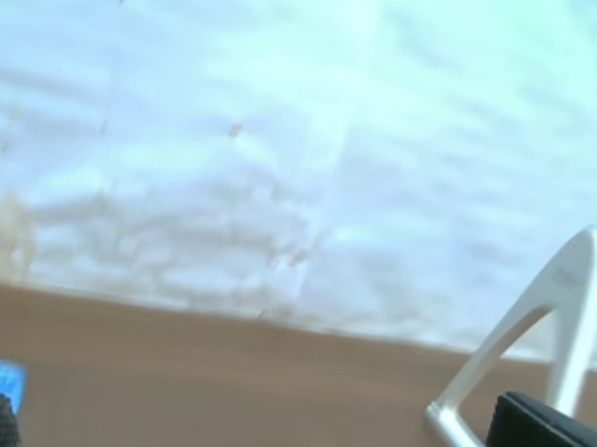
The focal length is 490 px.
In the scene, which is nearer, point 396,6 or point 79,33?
point 79,33

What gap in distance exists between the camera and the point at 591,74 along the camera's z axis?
0.738 meters

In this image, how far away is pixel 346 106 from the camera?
644mm

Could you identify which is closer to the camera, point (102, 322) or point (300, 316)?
point (102, 322)

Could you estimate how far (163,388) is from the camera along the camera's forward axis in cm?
48.8

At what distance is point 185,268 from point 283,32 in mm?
319

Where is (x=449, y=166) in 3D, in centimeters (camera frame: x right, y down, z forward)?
(20.8, -7.9, 71.7)

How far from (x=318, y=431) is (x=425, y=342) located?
340mm

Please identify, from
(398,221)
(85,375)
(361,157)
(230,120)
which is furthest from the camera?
(398,221)

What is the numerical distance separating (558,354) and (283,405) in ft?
0.884

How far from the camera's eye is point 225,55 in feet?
1.909

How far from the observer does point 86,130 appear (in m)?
0.559

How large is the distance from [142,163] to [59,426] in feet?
1.037

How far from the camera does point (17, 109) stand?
53.2cm

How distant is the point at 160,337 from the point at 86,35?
35.9cm

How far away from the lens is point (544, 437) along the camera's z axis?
0.258 feet

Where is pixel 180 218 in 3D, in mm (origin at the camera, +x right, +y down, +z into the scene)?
(-153, -7, 620)

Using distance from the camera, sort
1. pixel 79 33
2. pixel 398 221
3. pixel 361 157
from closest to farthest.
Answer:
pixel 79 33 → pixel 361 157 → pixel 398 221

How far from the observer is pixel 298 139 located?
63.7cm

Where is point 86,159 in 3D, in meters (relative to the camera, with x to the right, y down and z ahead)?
(-0.255, -0.078, 0.568)

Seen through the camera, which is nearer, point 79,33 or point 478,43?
point 79,33

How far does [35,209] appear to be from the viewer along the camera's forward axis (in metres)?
0.565

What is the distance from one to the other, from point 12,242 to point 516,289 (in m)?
0.743
